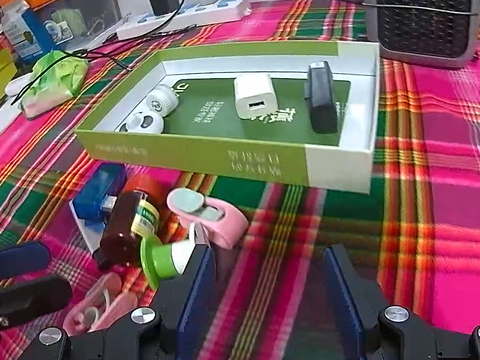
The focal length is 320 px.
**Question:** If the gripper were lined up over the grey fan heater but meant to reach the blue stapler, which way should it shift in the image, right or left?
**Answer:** left

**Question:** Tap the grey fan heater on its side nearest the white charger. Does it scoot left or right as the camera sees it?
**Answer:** right

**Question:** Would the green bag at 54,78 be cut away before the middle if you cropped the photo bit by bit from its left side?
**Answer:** yes

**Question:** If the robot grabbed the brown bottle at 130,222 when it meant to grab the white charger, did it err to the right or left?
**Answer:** left

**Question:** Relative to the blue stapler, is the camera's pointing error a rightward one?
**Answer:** yes

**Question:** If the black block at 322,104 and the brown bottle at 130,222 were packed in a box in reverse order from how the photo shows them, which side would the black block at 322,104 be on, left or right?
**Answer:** left

